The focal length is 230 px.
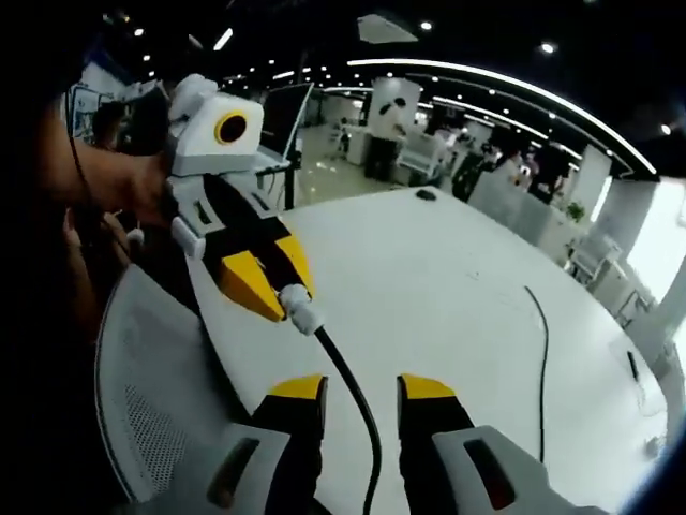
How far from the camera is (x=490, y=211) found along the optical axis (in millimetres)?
1013

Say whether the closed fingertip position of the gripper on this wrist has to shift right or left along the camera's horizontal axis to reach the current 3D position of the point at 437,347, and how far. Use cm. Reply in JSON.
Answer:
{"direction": "right", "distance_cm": 14.5}

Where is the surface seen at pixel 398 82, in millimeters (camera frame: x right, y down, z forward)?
(1104, -4567, 4139)

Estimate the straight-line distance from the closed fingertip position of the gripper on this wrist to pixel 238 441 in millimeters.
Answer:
89

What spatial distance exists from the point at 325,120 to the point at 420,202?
533.2cm

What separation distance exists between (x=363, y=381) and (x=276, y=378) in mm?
125

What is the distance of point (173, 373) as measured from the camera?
190 mm

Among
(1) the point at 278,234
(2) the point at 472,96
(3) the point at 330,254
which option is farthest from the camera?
(2) the point at 472,96

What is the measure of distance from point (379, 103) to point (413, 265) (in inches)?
227.74

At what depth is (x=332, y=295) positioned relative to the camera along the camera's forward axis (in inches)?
16.57

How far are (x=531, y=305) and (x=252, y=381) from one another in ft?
2.268

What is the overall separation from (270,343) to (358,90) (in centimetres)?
624.0

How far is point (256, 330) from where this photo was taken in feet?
1.083

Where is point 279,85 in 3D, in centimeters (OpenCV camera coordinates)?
(-181.3, -445.5, 400.7)

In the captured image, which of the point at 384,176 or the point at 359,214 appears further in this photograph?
the point at 384,176

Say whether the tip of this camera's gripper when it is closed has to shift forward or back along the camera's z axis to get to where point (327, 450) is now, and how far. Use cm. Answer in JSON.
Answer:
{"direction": "forward", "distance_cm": 8.6}

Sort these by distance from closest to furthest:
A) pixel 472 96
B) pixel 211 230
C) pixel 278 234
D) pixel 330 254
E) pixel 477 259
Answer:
pixel 211 230 → pixel 278 234 → pixel 330 254 → pixel 477 259 → pixel 472 96

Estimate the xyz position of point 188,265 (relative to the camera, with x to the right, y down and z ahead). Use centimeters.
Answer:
(-36.7, -0.4, 40.8)

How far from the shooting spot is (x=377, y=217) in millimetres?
711

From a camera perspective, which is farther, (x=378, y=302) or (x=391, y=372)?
(x=378, y=302)

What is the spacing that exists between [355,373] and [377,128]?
362.6 cm

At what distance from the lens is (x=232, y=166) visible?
0.156 meters

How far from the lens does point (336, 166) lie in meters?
3.760

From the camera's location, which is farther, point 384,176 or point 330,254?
point 384,176

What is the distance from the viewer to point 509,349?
0.372m

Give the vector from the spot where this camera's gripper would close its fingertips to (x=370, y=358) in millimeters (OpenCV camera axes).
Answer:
(22, 79, 204)

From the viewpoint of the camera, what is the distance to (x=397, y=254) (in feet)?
1.852
